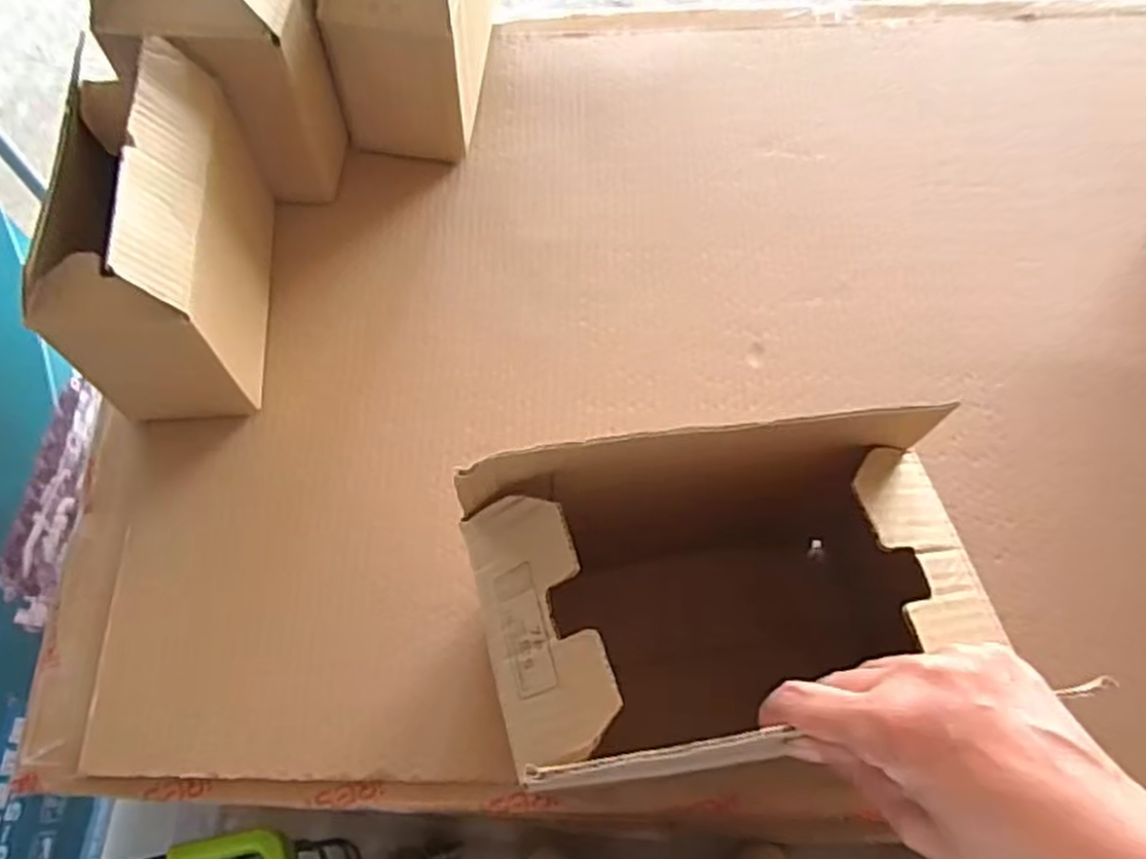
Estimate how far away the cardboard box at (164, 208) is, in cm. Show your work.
Endpoints: (157, 40), (137, 420)
Physical size: about 26.7 cm
Size in the image = sqrt((157 - 137)^2 + (420 - 40)^2) = 381 px
Focal length: about 800 px
Distance from the camera = focal length * physical size / size in the image = 800 * 26.7 / 381 = 56.1 cm
